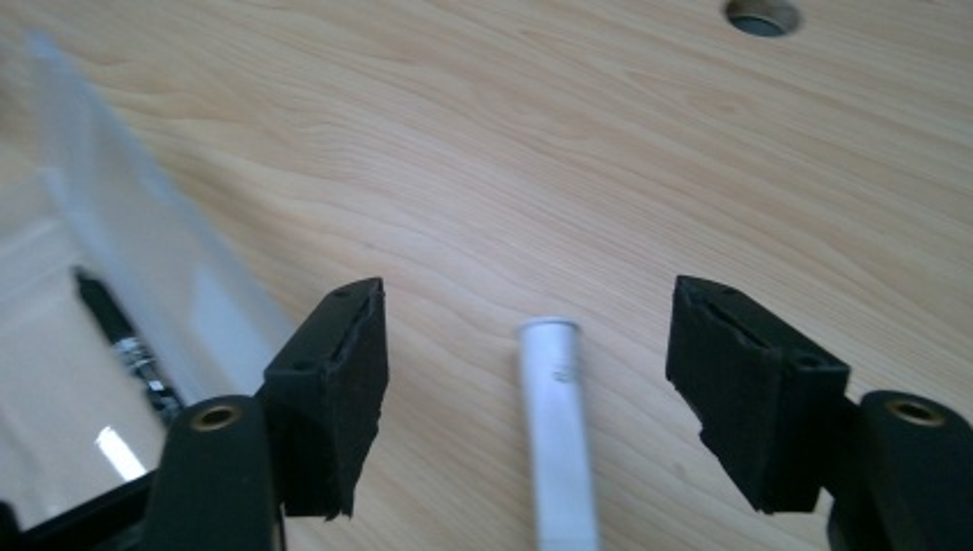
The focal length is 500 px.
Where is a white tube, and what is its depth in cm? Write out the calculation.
Pixel: (556, 448)
Endpoints: (528, 438), (585, 432)
Size in pixels = √((585 − 528)² + (438 − 432)²) = 57 px
Physical size ≈ 2.0 cm
Depth = focal length × physical size / size in pixels = 500 × 2.0 / 57 = 17.5 cm
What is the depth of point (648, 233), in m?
0.241
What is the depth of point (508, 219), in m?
0.248
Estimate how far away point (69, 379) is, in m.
0.213
